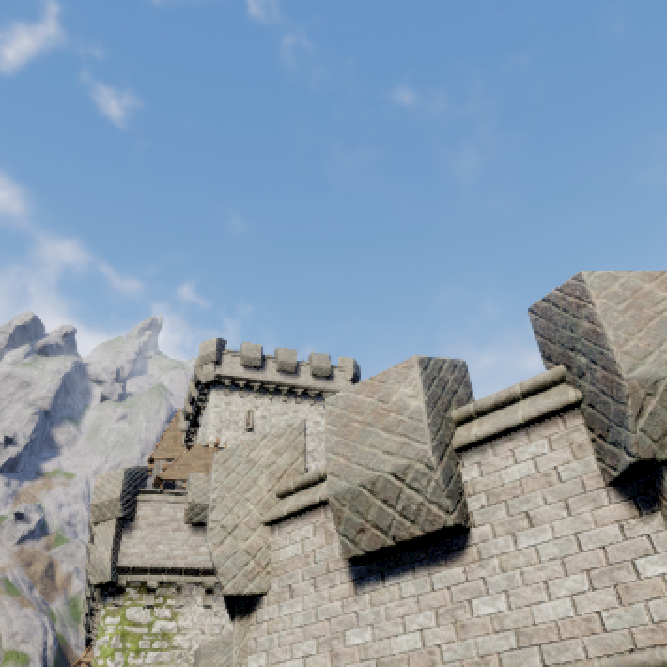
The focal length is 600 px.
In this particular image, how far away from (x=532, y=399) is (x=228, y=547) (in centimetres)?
405

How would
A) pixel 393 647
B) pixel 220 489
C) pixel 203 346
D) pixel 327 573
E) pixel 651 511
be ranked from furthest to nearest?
pixel 203 346 > pixel 220 489 > pixel 327 573 > pixel 393 647 > pixel 651 511

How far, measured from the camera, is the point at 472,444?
19.8 ft

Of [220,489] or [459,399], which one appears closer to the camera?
[459,399]

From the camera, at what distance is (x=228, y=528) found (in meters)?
7.51

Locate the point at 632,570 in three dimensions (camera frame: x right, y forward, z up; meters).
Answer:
(2.34, 4.65, -1.87)

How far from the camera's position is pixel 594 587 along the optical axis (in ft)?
15.7

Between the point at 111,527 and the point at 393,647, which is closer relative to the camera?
the point at 393,647

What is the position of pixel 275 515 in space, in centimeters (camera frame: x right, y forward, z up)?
(-70, 747, -227)

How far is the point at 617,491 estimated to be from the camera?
4968 mm

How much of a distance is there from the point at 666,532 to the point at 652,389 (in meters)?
1.10

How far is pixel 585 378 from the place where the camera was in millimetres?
5379

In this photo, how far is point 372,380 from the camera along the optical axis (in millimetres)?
6722

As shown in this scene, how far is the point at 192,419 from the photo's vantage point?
150ft

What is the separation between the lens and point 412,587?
589 cm

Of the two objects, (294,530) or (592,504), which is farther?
(294,530)

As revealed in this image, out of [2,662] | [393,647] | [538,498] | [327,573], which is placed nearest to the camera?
[538,498]

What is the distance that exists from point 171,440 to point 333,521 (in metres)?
47.6

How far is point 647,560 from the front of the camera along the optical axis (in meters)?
4.61

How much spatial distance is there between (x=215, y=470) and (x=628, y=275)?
5.47 meters

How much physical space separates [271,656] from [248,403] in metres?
34.9

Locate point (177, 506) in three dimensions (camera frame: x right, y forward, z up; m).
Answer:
(-5.83, 23.17, -6.64)

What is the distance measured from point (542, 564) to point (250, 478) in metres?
3.99
